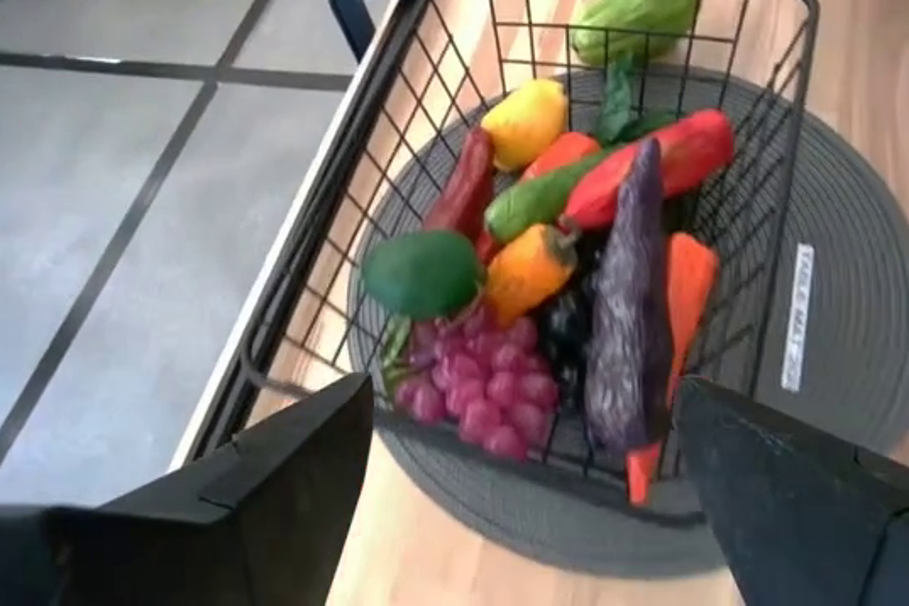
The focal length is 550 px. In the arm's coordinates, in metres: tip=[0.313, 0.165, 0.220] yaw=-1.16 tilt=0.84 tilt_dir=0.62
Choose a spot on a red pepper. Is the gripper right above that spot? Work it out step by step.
Red pepper: at (694, 139)
Where the gripper would land: (596, 517)
Error right in the image ≈ 0.078 m
Error up in the image ≈ 0.203 m
Image right, in the arm's axes = (cos(yaw), sin(yaw)) = (cos(-1.16), sin(-1.16)) = (0.399, -0.917)
Image up, in the arm's axes = (-sin(yaw), cos(yaw)) = (0.917, 0.399)
Move = error right · image right + error up · image up = 0.078 · (0.399, -0.917) + 0.203 · (0.917, 0.399) = (0.217, 0.009) m
Target = tip + move = (0.313, 0.165) + (0.217, 0.009) = (0.530, 0.174) m
Length of the move = √(0.217² + 0.009²) = 0.217 m
Lined up (within 0.02 m)? 0.217 ≥ 0.02, so no
